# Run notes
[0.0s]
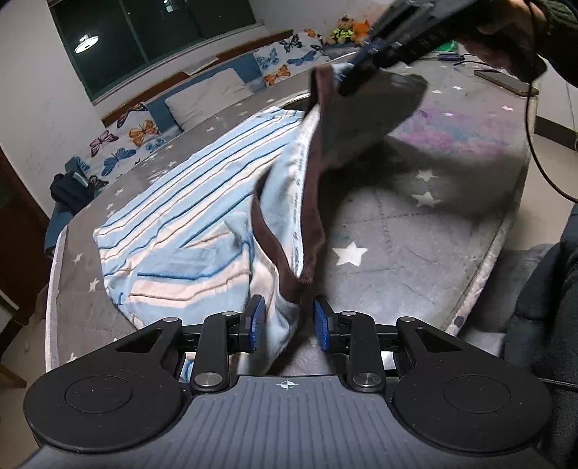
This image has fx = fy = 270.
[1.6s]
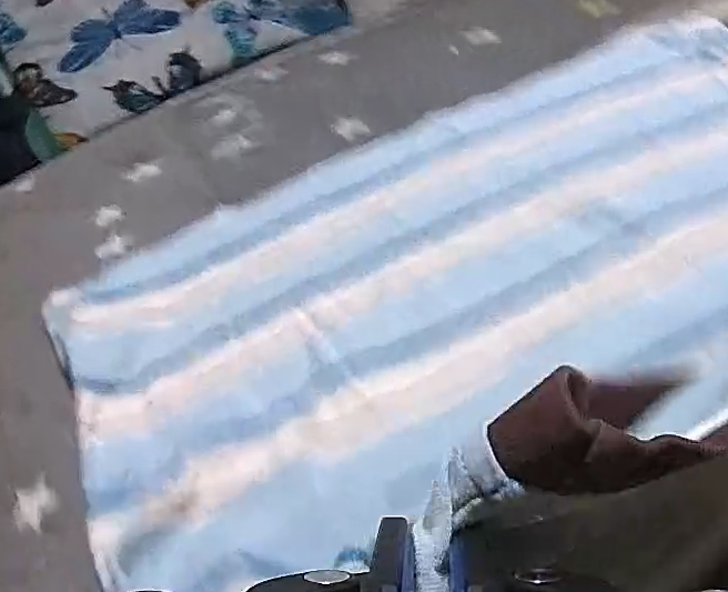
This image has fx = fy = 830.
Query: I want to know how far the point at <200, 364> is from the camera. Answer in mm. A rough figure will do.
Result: 303 mm.
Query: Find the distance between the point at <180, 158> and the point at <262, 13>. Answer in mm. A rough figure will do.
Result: 1278 mm.
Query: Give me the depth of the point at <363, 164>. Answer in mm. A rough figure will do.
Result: 408 mm.
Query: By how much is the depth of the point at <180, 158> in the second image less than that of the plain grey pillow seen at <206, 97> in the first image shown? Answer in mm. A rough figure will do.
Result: 1105 mm.
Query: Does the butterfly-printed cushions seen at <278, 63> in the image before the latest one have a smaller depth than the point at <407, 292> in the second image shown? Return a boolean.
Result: False
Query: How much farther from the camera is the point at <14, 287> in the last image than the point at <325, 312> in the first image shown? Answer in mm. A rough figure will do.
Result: 310 mm.
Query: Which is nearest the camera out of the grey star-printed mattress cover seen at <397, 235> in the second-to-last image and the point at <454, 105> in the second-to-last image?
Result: The grey star-printed mattress cover seen at <397, 235> in the second-to-last image.
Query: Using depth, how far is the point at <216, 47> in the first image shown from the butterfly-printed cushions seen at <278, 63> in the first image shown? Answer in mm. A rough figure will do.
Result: 839 mm.
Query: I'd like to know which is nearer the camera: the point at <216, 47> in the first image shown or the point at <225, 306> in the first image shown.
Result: The point at <225, 306> in the first image shown.
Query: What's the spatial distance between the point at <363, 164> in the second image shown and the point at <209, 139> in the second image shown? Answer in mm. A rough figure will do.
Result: 144 mm.
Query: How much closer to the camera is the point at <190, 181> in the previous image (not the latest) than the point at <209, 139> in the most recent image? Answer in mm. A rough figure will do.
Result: 156 mm.
